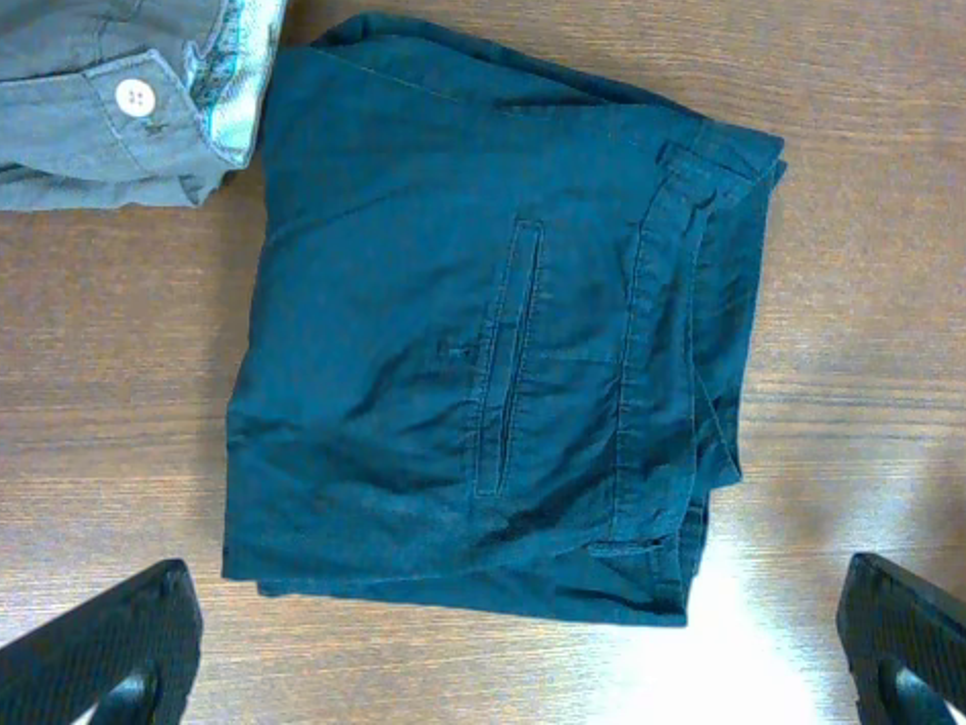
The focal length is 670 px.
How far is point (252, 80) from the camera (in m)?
0.305
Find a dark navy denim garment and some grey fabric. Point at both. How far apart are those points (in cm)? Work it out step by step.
Dark navy denim garment: pixel (485, 407), depth ≈ 32.6 cm
Grey fabric: pixel (3, 133), depth ≈ 27.5 cm
Offset across the image ≈ 23.2 cm
Depth offset = 32.6 - 27.5 = 5.1 cm
Distance = sqrt(offset across the image^2 + depth offset^2) = sqrt(23.2^2 + 5.1^2) = 23.8 cm
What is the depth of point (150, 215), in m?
0.331
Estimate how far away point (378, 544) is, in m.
0.311
